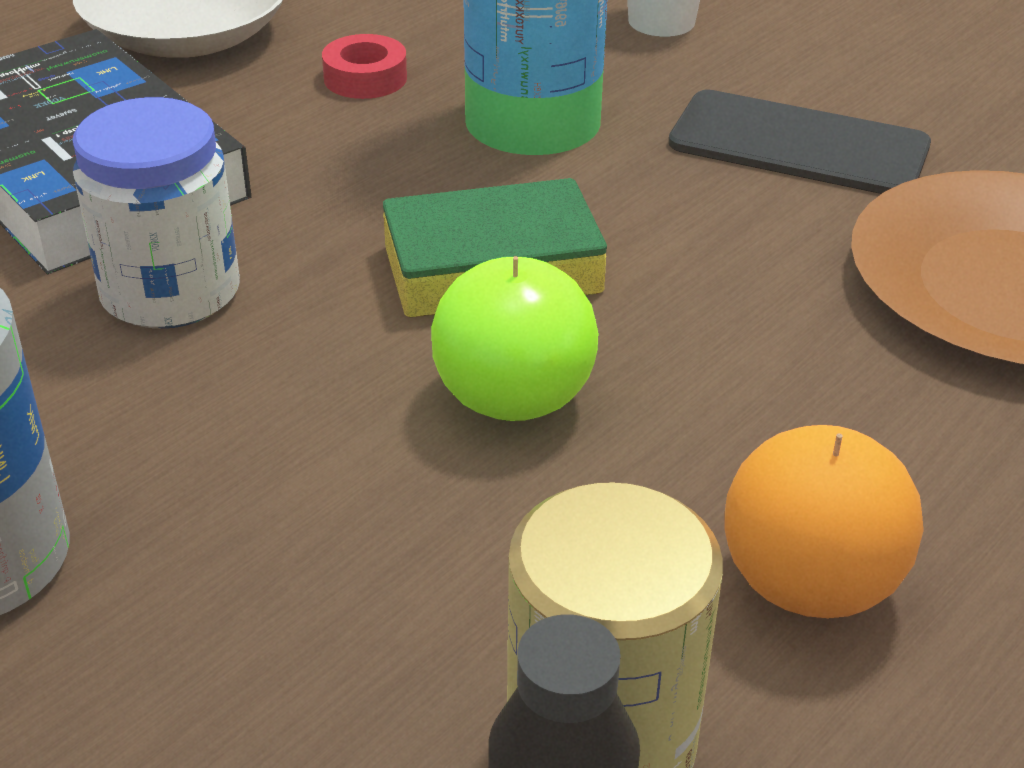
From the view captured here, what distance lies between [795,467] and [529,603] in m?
0.15

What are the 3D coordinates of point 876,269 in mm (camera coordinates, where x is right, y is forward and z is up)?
(199, 803, 62)

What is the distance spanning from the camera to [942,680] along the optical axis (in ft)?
1.98

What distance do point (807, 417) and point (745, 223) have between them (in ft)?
0.57

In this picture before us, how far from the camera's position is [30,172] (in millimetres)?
834

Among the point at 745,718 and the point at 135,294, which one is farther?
the point at 135,294

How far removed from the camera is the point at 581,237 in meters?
0.80

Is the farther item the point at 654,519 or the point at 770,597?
the point at 770,597

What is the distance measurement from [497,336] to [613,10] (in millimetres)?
485

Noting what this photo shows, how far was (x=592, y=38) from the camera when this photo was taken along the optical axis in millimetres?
891

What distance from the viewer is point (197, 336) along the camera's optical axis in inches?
30.59

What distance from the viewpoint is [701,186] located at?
89.7cm

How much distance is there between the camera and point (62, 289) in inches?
31.83

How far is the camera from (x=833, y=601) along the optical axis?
59.4cm

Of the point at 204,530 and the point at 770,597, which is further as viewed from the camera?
the point at 204,530

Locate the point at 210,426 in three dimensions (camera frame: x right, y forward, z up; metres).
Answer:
(-0.148, 0.722, -0.021)

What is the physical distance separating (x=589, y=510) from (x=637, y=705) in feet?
0.23

